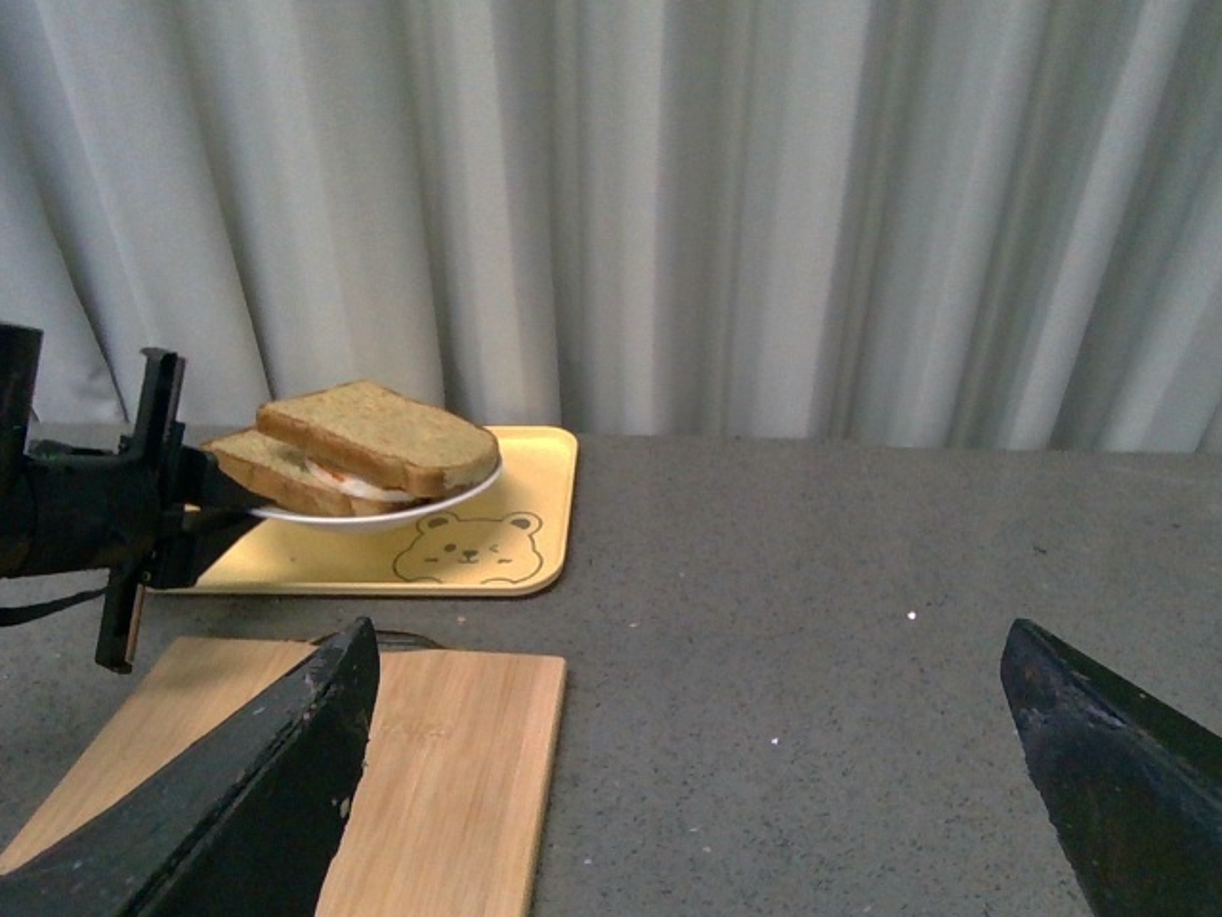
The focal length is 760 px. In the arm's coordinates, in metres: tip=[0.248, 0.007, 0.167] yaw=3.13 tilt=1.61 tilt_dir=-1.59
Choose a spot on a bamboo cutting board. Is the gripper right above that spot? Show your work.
Bamboo cutting board: pixel (451, 793)
Going straight down, the gripper lands: below the picture
Offset right in the picture: about -0.092 m
Offset up in the picture: about 0.172 m
Picture right, in the arm's axes = (cos(yaw), sin(yaw)) = (cos(3.13), sin(3.13)) = (-1.000, 0.012)
Picture up, in the arm's axes = (-sin(yaw), cos(yaw)) = (-0.012, -1.000)
Move = offset right * picture right + offset up * picture up = -0.092 * (-1.000, 0.012) + 0.172 * (-0.012, -1.000) = (0.090, -0.173) m
Target = tip + move = (0.248, 0.007) + (0.090, -0.173) = (0.338, -0.166) m
Length of the move = sqrt(0.090^2 + (-0.173)^2) = 0.195 m
Lined up (within 0.02 m)? 0.195 >= 0.02, so no
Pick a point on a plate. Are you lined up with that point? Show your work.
Plate: pixel (337, 524)
Going straight down, the gripper lands: below the picture
Offset right in the picture: about -0.178 m
Offset up in the picture: about 0.309 m
Picture right, in the arm's axes = (cos(yaw), sin(yaw)) = (cos(3.13), sin(3.13)) = (-1.000, 0.012)
Picture up, in the arm's axes = (-sin(yaw), cos(yaw)) = (-0.012, -1.000)
Move = offset right * picture right + offset up * picture up = -0.178 * (-1.000, 0.012) + 0.309 * (-0.012, -1.000) = (0.174, -0.311) m
Target = tip + move = (0.248, 0.007) + (0.174, -0.311) = (0.422, -0.304) m
Length of the move = sqrt(0.174^2 + (-0.311)^2) = 0.356 m
Lined up (within 0.02 m)? 0.356 >= 0.02, so no
